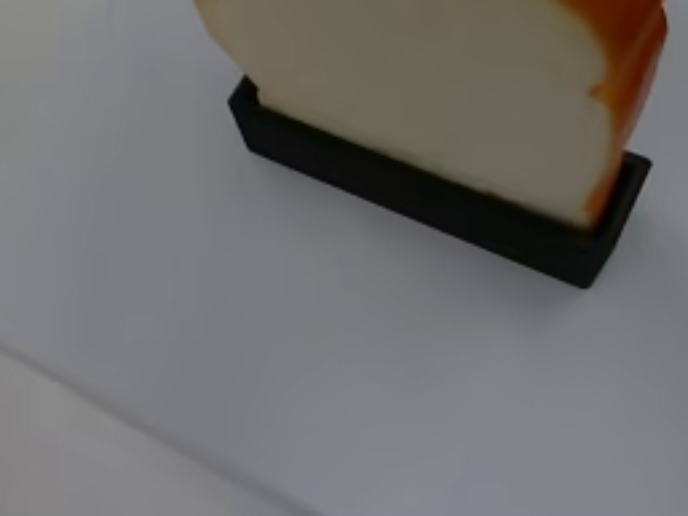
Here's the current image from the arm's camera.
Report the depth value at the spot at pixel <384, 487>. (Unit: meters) 0.342
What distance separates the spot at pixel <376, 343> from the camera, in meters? 0.364
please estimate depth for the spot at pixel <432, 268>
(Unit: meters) 0.374
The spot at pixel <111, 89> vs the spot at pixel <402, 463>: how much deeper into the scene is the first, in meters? 0.083
